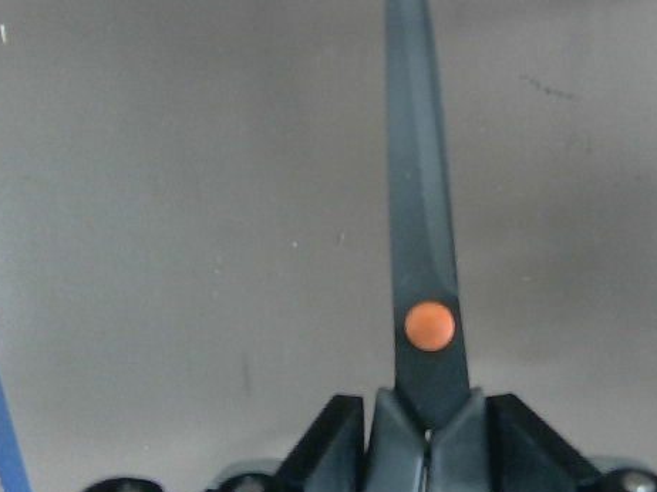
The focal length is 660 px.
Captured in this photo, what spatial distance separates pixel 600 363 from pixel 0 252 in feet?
0.625

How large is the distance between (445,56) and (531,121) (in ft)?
0.103

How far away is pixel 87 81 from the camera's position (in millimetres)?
200

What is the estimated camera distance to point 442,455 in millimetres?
131

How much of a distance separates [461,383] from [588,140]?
92mm

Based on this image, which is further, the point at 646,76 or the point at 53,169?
the point at 53,169

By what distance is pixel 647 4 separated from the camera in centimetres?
17.8

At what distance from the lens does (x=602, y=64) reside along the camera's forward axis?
0.182 metres

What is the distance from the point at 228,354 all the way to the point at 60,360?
5.5 cm

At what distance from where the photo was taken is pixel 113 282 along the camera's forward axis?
0.695 ft

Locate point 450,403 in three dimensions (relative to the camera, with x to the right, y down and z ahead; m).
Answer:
(0.025, 0.032, 0.135)

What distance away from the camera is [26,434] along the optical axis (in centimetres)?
22.5

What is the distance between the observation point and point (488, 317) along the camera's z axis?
0.200 meters

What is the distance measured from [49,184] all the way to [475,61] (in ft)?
0.440

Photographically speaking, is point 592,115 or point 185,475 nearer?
point 592,115

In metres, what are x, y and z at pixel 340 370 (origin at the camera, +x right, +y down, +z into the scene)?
(0.004, 0.039, 0.209)

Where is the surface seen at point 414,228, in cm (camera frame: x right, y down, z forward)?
(1.8, -0.4, 13.8)

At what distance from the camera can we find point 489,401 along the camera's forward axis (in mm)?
135

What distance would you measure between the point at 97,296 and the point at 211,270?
3.8 cm

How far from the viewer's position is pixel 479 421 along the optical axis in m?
0.133

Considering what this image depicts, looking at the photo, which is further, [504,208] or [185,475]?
[185,475]
